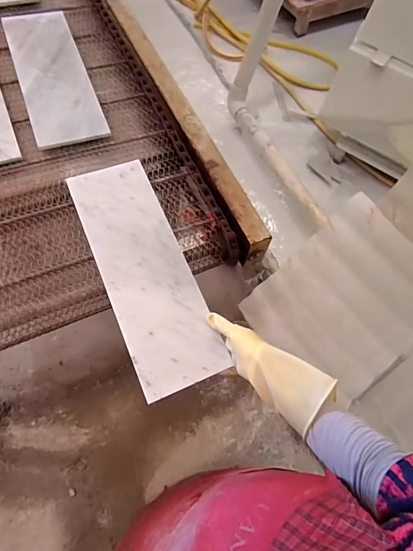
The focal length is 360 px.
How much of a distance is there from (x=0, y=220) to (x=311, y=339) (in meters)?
1.045

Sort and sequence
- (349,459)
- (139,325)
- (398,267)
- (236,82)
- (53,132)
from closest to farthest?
(349,459)
(139,325)
(53,132)
(398,267)
(236,82)

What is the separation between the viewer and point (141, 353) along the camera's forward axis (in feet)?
1.982

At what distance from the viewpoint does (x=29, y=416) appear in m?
1.222

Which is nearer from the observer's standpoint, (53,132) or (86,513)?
(53,132)

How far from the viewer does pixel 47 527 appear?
1.093 meters

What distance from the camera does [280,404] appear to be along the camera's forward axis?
0.505 metres

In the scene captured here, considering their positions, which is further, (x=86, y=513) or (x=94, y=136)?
(x=86, y=513)

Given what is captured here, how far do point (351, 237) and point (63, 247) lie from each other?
3.711 ft

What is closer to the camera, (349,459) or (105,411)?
(349,459)

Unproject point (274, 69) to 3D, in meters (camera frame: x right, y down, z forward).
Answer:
(0.457, -1.388, 2.424)

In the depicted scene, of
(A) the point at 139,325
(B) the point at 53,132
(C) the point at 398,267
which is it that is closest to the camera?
(A) the point at 139,325

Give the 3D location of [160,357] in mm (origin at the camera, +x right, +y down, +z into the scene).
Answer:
(-77, 138, 605)

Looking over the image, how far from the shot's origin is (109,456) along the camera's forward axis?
1.190 meters

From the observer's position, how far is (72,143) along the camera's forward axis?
31.55 inches

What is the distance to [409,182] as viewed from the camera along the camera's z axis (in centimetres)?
146.4

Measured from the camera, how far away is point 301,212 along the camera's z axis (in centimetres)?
170.5

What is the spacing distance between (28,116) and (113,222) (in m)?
0.366

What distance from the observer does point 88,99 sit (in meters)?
0.851

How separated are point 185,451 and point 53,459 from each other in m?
0.429

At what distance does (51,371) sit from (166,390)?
903 mm

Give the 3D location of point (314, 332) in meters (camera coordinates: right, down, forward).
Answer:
(0.394, 0.208, 1.314)

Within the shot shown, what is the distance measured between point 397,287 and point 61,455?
4.344 feet
